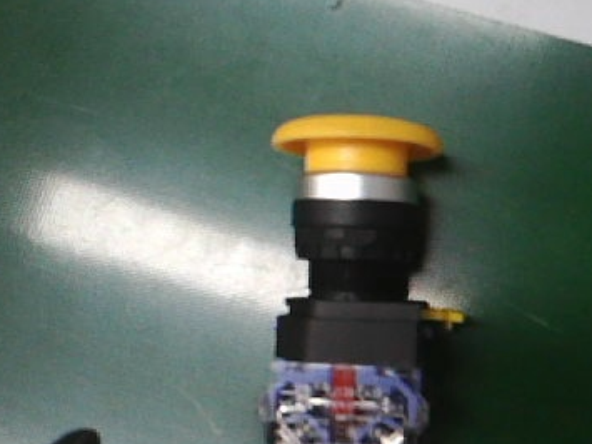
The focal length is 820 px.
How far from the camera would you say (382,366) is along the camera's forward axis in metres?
0.166

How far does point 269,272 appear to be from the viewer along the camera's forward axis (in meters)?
0.208

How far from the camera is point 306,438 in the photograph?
0.550 ft

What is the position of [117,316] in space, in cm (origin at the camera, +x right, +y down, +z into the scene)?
(-4.5, 2.4, 21.4)

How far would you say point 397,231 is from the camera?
180mm

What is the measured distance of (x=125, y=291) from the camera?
214mm

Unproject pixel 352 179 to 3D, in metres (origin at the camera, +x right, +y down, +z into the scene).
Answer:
(0.012, -0.009, 0.179)

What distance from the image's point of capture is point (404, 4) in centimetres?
21.2

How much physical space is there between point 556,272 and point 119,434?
116 millimetres

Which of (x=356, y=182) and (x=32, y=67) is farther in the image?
(x=32, y=67)

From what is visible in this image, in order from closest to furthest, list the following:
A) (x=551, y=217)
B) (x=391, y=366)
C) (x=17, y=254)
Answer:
(x=391, y=366) < (x=551, y=217) < (x=17, y=254)

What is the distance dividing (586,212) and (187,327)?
103 mm

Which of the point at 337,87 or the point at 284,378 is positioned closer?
the point at 284,378

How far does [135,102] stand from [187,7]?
2.8 centimetres

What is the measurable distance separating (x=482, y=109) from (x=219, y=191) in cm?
7.0

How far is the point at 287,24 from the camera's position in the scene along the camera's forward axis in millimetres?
217

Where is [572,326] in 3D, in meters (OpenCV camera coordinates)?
(0.067, 0.025, 0.193)

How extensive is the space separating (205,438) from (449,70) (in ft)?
0.362

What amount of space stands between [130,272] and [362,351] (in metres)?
0.075

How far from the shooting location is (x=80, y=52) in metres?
0.226

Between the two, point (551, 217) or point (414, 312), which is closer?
point (414, 312)

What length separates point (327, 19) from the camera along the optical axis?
8.46 inches

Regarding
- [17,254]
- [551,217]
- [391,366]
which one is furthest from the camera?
[17,254]
